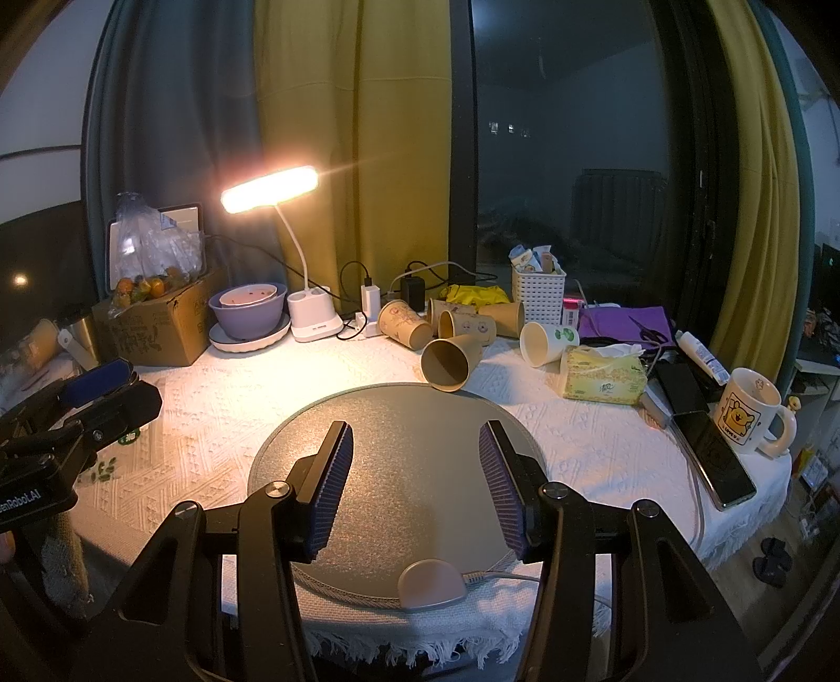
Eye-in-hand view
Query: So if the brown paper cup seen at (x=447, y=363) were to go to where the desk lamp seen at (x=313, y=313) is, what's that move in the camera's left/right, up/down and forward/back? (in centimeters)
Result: Left: 24.7 cm / up: 8.7 cm / forward: 17.0 cm.
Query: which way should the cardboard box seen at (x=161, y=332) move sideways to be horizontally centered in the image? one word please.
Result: Right.
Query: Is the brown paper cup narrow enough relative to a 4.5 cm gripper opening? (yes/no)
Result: No.
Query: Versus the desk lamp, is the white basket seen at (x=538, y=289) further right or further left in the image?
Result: Right.
